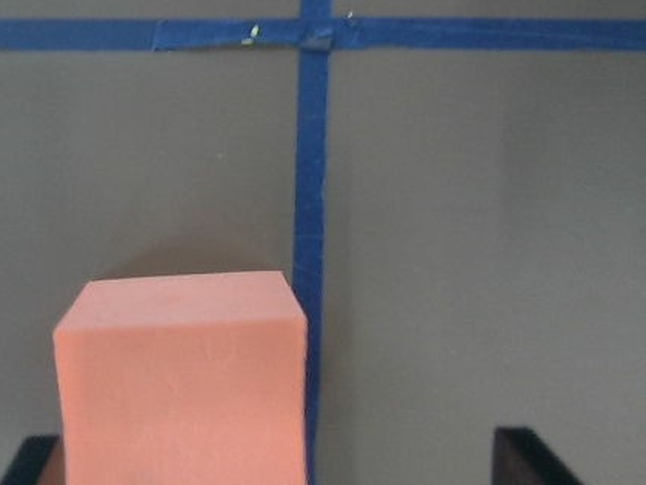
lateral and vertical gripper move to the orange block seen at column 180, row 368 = left 0.8 in, then up 0.6 in
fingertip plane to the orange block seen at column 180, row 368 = 0.4 in
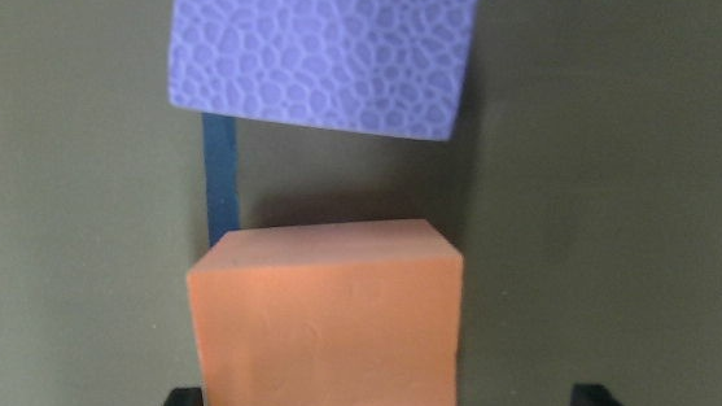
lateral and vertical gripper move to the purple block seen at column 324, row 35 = left 0.6 in, then up 3.5 in
